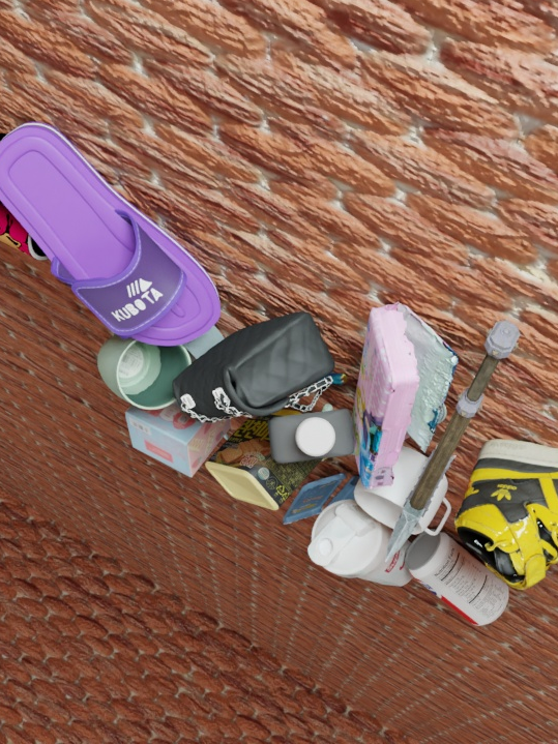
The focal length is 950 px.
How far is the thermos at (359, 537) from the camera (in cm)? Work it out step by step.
Edge pixels: (317, 516), (404, 585)
Actual size across the line of sight ≈ 14.5 cm
Size in the image = √((404 − 317)² + (585 − 516)²) = 111 px
Depth = focal length × actual size ÷ size in the image = 950 × 14.5 ÷ 111 = 124.1 cm
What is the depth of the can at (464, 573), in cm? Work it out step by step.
Edge pixels: (412, 541), (500, 615)
Actual size across the line of sight ≈ 14.9 cm
Size in the image = √((500 − 412)² + (615 − 541)²) = 115 px
Depth = focal length × actual size ÷ size in the image = 950 × 14.9 ÷ 115 = 123.1 cm
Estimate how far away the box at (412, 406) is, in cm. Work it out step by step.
Edge pixels: (405, 305), (373, 488)
Actual size across the line of sight ≈ 17.3 cm
Size in the image = √((405 − 373)² + (488 − 305)²) = 186 px
Depth = focal length × actual size ÷ size in the image = 950 × 17.3 ÷ 186 = 88.4 cm
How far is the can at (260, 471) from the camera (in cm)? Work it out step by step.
Edge pixels: (224, 441), (293, 493)
Actual size across the line of sight ≈ 10.5 cm
Size in the image = √((293 − 224)² + (493 − 441)²) = 86 px
Depth = focal length × actual size ÷ size in the image = 950 × 10.5 ÷ 86 = 116.0 cm
